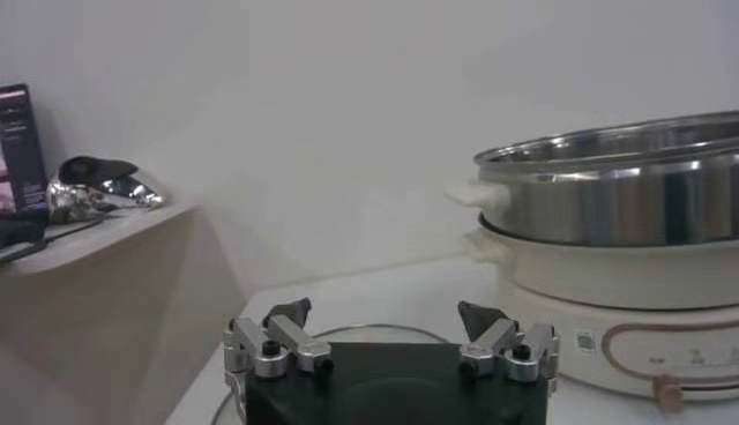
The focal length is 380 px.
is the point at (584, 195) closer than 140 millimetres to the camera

no

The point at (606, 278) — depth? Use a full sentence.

In this image, the depth of the point at (606, 278) is roughly 314 millimetres.

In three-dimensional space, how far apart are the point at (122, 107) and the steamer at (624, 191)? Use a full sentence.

In the real scene, the point at (122, 107) and the steamer at (624, 191) are separated by 803 millimetres, point to point.

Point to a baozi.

I'd need a view that shows the baozi, and this one doesn't.

